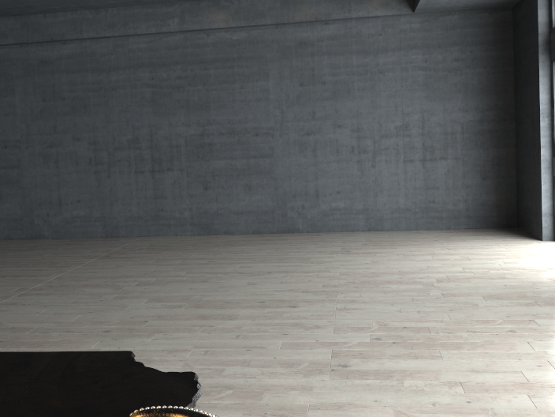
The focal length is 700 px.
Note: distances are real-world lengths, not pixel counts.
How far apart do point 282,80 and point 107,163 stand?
12.2 feet

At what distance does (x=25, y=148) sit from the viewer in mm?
13392

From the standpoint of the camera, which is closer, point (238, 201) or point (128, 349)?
point (128, 349)

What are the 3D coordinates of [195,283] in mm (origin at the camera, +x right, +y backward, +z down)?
(-1009, -8532, 920)

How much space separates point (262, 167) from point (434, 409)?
8871mm

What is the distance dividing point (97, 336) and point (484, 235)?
7.47 m

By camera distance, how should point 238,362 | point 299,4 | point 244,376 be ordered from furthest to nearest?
point 299,4 → point 238,362 → point 244,376

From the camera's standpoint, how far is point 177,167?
13108mm

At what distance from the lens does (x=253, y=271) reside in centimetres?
925

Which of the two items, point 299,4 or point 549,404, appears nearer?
point 549,404

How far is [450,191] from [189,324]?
24.0ft

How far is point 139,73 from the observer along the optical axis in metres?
13.0

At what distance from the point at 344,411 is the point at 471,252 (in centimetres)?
625

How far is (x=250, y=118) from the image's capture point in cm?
1288

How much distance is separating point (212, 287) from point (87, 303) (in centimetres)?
150

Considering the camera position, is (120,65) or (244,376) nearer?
(244,376)

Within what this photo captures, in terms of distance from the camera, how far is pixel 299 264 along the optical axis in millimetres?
9677

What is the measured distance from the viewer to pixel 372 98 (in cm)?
1262

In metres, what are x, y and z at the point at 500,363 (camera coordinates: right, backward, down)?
(1.60, -5.21, 1.12)

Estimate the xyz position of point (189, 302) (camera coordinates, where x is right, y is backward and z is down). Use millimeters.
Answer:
(-951, -7542, 1009)

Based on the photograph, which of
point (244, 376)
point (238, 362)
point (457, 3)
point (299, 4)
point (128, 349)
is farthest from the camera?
point (299, 4)

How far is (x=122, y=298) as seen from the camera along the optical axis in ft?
25.6

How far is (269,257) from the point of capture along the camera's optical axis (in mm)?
10373
